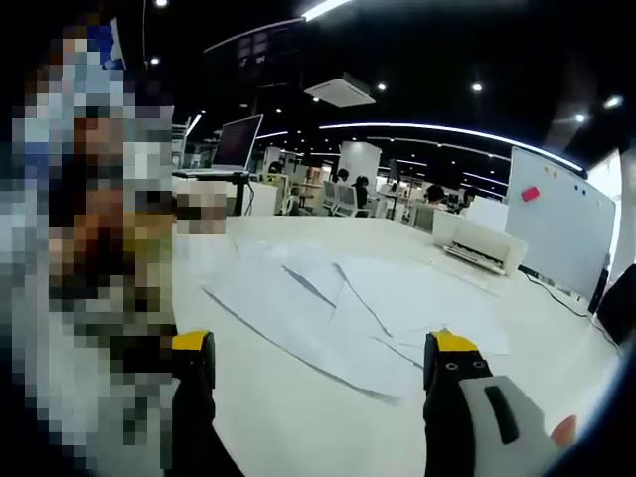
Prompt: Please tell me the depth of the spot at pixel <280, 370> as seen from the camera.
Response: Roughly 15.4 cm.

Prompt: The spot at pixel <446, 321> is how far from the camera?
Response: Estimated at 25.6 cm.

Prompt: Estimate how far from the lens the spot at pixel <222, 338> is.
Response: It's about 17.2 cm away.

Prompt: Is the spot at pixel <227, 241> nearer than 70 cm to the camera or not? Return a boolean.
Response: true

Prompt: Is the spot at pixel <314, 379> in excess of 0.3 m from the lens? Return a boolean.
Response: false

